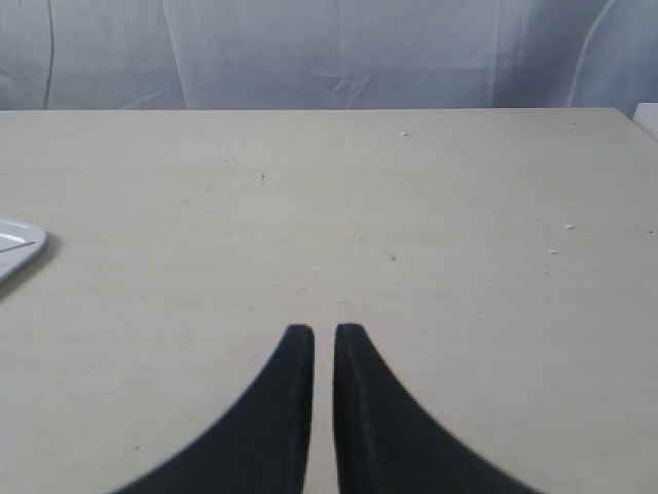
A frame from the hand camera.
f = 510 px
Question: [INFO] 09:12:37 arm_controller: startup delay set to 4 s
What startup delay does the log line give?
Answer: The startup delay is set to 4 s.

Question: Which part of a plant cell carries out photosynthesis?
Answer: The chloroplast

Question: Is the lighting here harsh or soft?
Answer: The lighting is fairly soft and even, without harsh shadows.

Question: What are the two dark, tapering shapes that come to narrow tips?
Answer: They look like the two fingers of the gripper.

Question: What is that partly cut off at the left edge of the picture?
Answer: A white, tray-like object with a rounded rim

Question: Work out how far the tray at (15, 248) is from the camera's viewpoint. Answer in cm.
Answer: 43.8 cm

